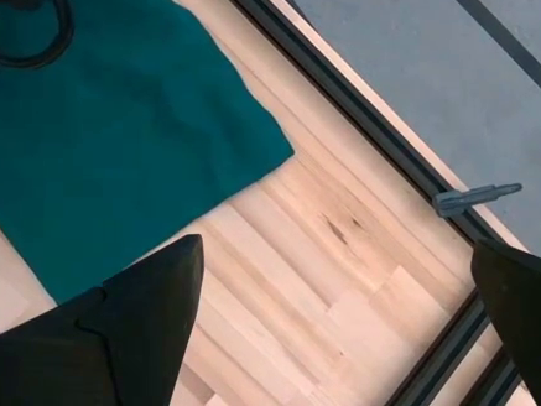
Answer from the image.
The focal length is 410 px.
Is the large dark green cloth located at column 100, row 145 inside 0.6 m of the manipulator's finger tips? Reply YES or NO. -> YES.
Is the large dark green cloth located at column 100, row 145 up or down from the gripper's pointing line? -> Down.
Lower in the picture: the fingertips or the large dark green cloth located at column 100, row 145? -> The fingertips.
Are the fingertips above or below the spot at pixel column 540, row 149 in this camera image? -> Below.
